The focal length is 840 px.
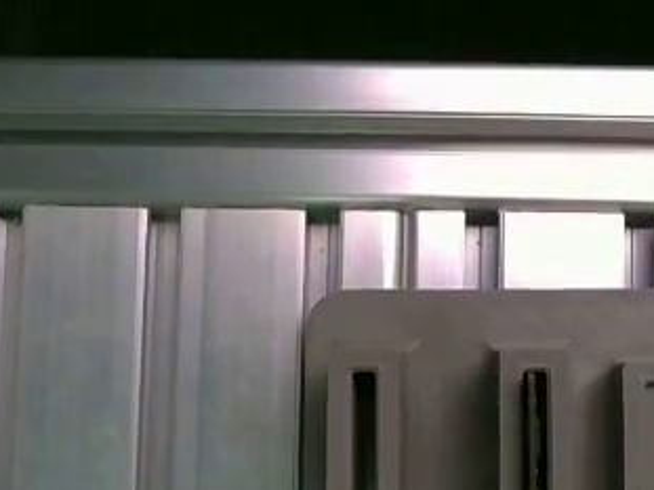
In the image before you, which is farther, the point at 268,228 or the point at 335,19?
the point at 335,19

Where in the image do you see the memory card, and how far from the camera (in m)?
(530, 478), 0.165 m

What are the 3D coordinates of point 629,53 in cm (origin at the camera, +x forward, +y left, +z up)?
(97.9, -36.4, 23.1)

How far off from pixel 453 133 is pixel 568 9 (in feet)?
2.877

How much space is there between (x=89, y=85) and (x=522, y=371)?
0.420 feet

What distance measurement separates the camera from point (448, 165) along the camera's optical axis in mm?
207

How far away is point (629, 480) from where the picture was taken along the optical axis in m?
0.174

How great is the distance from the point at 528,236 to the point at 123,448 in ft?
0.363

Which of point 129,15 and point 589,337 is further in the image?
point 129,15

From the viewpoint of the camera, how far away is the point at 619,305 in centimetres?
19.0

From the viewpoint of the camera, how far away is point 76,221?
0.217 m

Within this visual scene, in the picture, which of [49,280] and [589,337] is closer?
[589,337]

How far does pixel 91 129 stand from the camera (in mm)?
222

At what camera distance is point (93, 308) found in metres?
0.213

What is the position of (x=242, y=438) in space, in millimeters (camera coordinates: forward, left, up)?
(203, 20, -47)

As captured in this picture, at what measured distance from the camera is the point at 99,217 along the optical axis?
0.216 meters

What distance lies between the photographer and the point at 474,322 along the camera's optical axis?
19.4cm

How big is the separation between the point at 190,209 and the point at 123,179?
0.018 m
